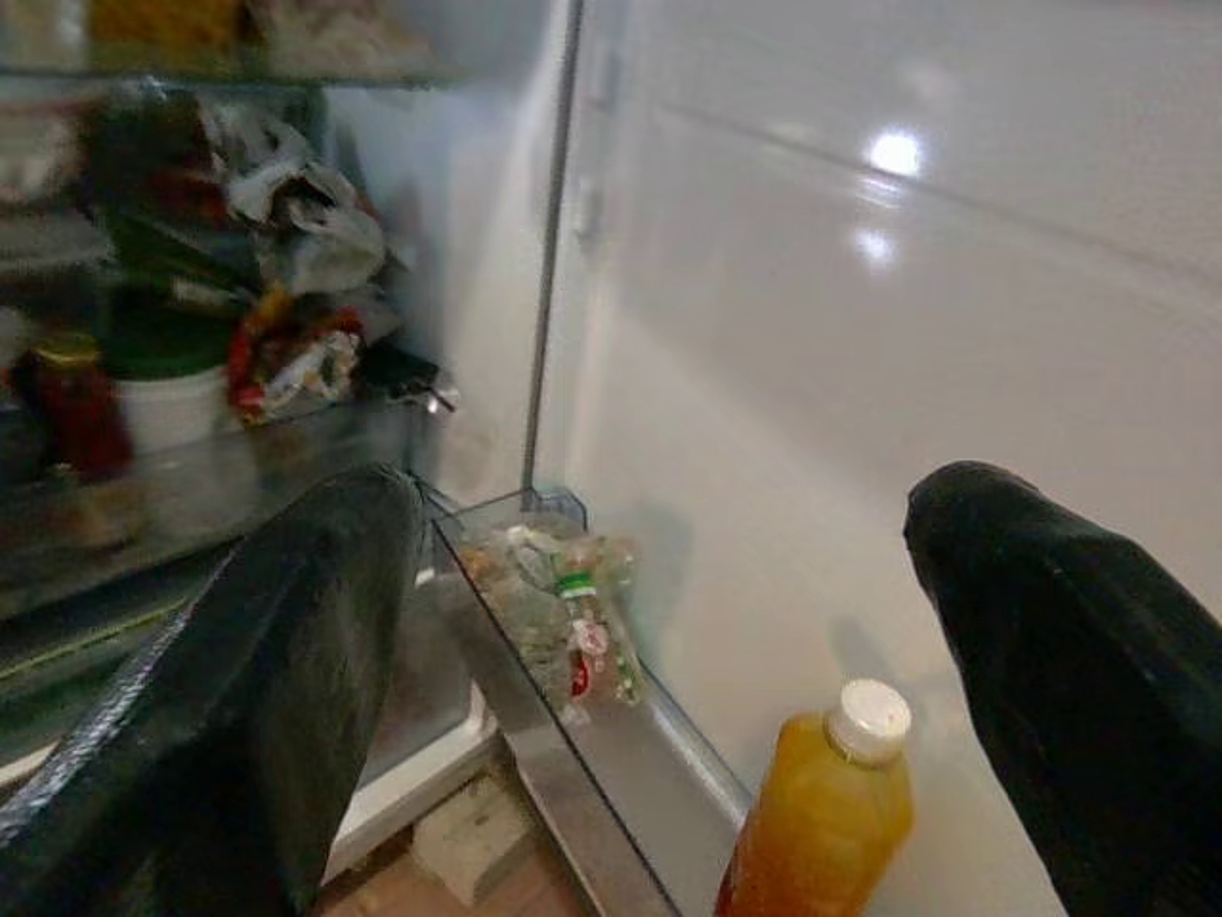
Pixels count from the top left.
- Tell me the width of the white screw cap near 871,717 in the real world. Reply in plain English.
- The estimated width of the white screw cap near 871,717 is 2.9 centimetres.
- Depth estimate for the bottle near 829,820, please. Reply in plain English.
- The estimated depth of the bottle near 829,820 from the camera is 32.2 centimetres.
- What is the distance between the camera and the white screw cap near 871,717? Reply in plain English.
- The distance from the camera to the white screw cap near 871,717 is 31.5 centimetres.
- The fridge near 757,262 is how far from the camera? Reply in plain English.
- From where the picture was taken, the fridge near 757,262 is about 39.2 centimetres away.
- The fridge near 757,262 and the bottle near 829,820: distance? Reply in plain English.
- The straight-line distance between the fridge near 757,262 and the bottle near 829,820 is 26.0 centimetres.
